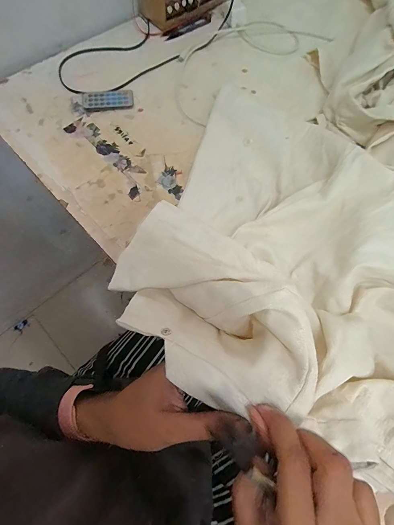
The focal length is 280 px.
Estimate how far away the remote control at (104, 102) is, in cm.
48.7
